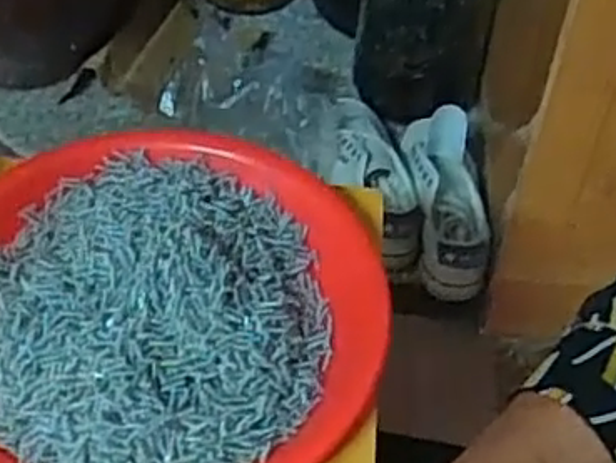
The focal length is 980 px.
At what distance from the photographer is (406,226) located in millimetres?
1074

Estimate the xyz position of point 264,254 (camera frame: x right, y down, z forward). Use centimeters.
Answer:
(-2.3, 1.2, 50.8)

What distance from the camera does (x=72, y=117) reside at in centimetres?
125.6

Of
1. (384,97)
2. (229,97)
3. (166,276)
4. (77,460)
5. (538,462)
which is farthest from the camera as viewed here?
(384,97)

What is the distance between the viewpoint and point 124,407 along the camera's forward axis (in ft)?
1.40

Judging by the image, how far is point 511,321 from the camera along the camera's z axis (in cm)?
112.9

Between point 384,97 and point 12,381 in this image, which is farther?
point 384,97

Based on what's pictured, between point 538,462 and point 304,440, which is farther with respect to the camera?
point 304,440

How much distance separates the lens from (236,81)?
46.18 inches

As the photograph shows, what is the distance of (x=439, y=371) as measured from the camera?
114.8cm

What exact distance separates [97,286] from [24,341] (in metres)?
0.04

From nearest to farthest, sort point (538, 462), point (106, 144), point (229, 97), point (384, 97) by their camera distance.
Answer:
point (538, 462), point (106, 144), point (229, 97), point (384, 97)

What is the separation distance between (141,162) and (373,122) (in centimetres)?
71.8

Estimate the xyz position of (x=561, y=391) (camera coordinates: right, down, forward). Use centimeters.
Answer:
(9.9, 6.3, 38.2)

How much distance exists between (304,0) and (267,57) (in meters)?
0.20

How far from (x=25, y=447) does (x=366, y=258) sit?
195mm

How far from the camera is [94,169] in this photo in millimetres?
543

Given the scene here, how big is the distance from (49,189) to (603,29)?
0.49 meters

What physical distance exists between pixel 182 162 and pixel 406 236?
0.56 meters

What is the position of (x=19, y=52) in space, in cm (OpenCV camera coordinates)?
(-37.1, -22.9, 125.2)

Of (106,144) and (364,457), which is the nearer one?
(364,457)

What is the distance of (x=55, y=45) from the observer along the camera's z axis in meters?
1.28

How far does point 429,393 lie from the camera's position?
1.14 metres
